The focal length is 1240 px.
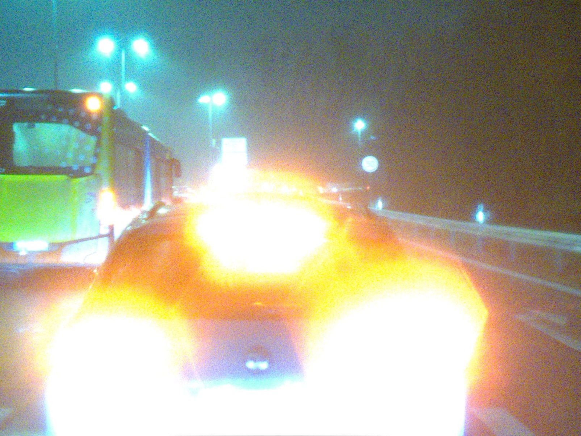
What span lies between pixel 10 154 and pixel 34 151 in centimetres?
38

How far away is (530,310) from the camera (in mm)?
16316

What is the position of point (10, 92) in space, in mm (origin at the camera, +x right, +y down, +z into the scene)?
(-4186, -1857, 18531)

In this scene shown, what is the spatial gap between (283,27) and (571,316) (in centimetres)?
1181

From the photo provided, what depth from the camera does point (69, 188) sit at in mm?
18616

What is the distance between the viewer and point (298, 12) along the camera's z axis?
4771 millimetres

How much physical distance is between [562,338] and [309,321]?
9332 millimetres

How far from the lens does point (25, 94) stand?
61.1 ft

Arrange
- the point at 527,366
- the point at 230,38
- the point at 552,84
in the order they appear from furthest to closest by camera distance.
the point at 552,84 → the point at 527,366 → the point at 230,38

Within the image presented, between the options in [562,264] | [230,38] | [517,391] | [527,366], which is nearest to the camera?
[230,38]

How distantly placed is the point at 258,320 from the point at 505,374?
632cm

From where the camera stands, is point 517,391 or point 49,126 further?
point 49,126

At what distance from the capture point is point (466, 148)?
2377 inches

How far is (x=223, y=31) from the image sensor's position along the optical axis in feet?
14.5

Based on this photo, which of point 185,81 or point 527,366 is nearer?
point 185,81

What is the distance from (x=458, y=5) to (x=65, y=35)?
54.2ft

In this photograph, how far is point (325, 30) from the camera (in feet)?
15.4

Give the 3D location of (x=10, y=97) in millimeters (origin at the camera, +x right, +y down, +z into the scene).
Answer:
(-4193, -1797, 18576)

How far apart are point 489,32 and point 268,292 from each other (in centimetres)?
4537

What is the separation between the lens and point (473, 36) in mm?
49499

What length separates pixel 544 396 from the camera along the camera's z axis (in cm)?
960

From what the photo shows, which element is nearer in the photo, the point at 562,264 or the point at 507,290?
the point at 507,290

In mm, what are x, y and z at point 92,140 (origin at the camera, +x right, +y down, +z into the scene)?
(-2973, -1164, 18641)
